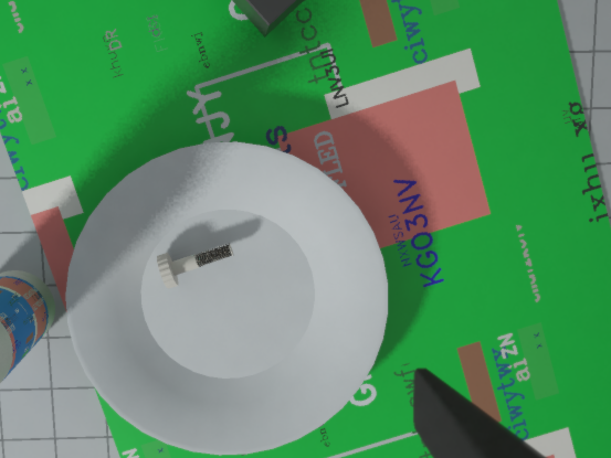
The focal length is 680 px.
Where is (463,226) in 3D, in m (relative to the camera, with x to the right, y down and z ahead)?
(0.089, -0.001, 0.394)

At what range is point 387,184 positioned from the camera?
15.18 inches

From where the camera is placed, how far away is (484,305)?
402mm

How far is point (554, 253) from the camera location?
1.318ft

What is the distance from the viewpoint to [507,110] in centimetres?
38.6

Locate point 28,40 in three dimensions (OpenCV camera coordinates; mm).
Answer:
(-149, -102, 353)

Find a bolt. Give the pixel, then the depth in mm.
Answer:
(189, 263), 363 mm

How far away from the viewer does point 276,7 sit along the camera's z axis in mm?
321

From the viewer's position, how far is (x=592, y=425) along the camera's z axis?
421 mm

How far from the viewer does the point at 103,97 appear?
362mm

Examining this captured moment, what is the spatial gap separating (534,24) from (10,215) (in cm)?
30.7

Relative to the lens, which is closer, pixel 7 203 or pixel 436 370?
pixel 7 203

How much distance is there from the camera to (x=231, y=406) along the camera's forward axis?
385 mm

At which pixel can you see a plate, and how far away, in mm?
(235, 316), 384 mm

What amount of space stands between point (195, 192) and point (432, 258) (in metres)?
0.140

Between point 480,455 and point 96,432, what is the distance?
33.0cm

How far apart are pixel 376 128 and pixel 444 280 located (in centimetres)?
9.6
